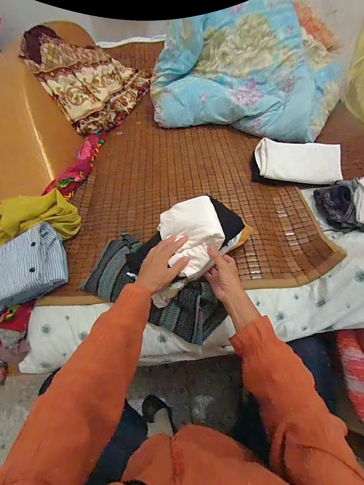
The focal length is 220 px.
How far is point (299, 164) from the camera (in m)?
0.692
